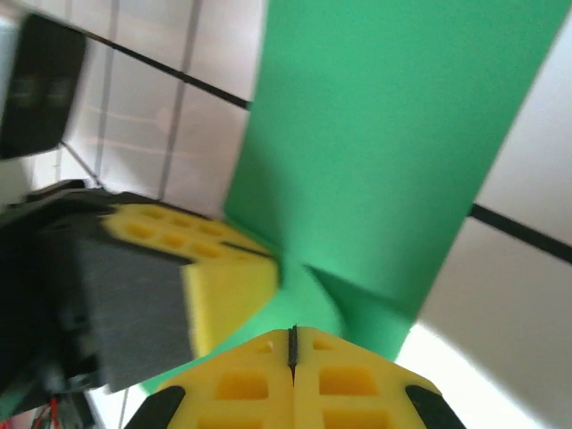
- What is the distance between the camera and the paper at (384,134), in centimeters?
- 10.7 cm
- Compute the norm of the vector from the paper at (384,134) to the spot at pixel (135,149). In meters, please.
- 0.174 m
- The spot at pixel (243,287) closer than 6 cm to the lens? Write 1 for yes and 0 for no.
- 0
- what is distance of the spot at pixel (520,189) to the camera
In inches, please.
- 3.3 in
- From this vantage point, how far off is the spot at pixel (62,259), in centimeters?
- 11.0 cm
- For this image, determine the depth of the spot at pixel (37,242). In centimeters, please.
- 11.1 cm
